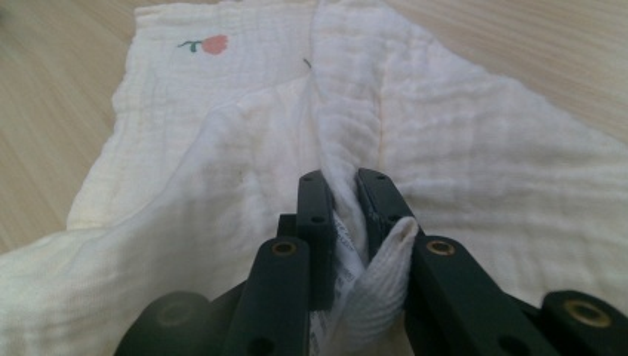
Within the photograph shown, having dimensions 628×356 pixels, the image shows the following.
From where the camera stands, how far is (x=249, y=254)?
99 mm

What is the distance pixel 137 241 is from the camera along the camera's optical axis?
0.10 meters

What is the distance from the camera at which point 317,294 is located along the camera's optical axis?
7.6 centimetres

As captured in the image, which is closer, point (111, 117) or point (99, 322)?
point (99, 322)

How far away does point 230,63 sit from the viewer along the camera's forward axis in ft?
0.53

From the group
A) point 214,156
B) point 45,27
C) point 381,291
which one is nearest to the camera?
point 381,291

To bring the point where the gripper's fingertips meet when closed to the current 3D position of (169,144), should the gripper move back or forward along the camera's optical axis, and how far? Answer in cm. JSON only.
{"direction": "forward", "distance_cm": 2.4}

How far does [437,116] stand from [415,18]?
0.07 meters

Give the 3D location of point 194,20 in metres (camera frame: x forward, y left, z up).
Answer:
(0.185, 0.069, 0.091)

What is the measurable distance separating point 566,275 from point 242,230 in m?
0.09

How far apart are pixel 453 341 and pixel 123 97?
0.18 metres

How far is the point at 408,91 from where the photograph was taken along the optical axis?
0.12 m

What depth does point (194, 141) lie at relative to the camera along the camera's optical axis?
0.410 feet

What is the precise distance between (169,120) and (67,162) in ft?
0.19

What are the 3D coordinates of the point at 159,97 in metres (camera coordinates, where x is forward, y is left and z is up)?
(0.160, 0.077, 0.040)

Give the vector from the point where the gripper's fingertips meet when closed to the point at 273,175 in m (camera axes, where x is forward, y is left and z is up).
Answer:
(0.000, 0.023, 0.007)

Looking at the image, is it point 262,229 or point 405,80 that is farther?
point 405,80

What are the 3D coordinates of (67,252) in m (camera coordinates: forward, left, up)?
(0.108, 0.083, -0.025)

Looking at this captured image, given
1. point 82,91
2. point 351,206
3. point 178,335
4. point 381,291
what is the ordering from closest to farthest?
1. point 178,335
2. point 381,291
3. point 351,206
4. point 82,91

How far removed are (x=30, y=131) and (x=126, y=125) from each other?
0.212 feet

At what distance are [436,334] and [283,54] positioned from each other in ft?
0.45

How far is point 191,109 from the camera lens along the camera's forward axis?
0.15 meters

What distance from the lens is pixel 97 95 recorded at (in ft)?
0.57

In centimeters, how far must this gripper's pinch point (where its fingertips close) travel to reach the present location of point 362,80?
4.8

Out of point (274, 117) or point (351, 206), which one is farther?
point (274, 117)

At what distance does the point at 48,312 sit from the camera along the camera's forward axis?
9.4cm

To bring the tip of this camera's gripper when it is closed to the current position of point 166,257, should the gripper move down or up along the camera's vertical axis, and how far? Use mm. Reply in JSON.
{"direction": "down", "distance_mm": 18}
